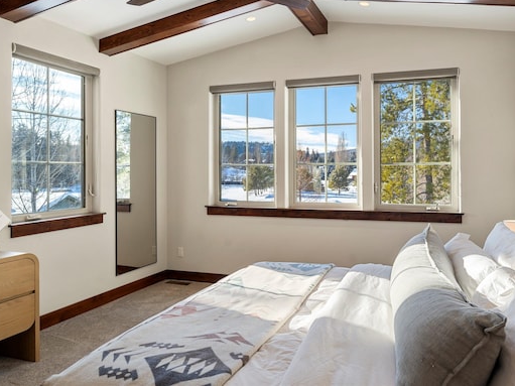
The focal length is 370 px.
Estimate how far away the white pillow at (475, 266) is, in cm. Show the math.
Edges: (445, 243), (482, 280)
Real size ≈ 23.7 cm
Apparent size = √((482 − 445)² + (280 − 243)²) = 52 px
Distance = focal length × real size / apparent size = 370 × 23.7 / 52 = 168.6 cm
